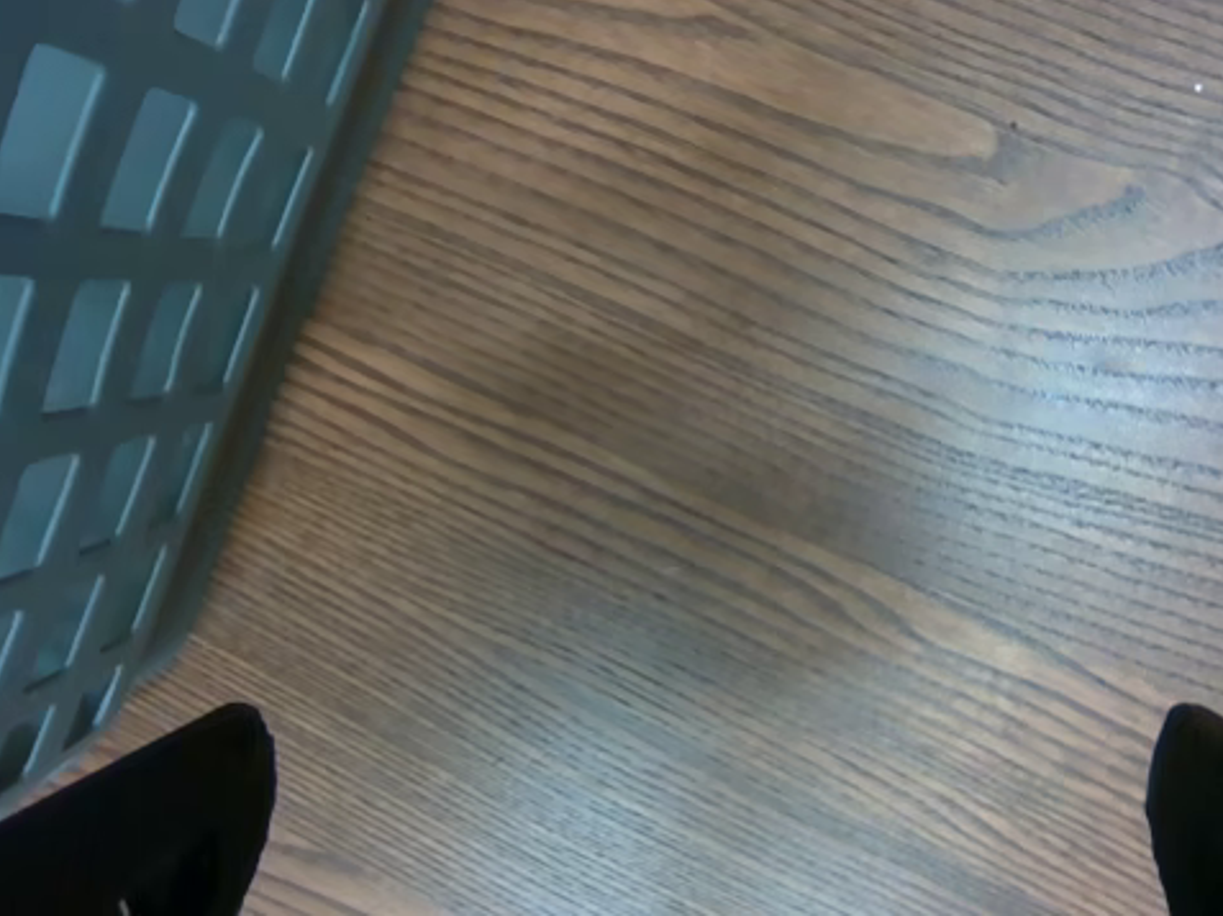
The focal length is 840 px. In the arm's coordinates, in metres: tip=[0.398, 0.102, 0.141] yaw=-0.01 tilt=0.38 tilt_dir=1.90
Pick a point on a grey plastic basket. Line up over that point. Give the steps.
Grey plastic basket: at (116, 144)
Going straight down, the gripper lands at: (762, 524)
Offset right in the image ~ -0.108 m
Offset up in the image ~ 0.081 m
Image right, in the arm's axes = (cos(yaw), sin(yaw)) = (cos(-0.01), sin(-0.01)) = (1.000, -0.010)
Image up, in the arm's axes = (-sin(yaw), cos(yaw)) = (0.010, 1.000)
Move = offset right * image right + offset up * image up = -0.108 * (1.000, -0.010) + 0.081 * (0.010, 1.000) = (-0.107, 0.082) m
Target = tip + move = (0.398, 0.102) + (-0.107, 0.082) = (0.291, 0.184) m
Length of the move = sqrt((-0.107)**2 + 0.082**2) = 0.135 m
Lined up to begin with (within 0.02 m)? 0.135 >= 0.02, so no
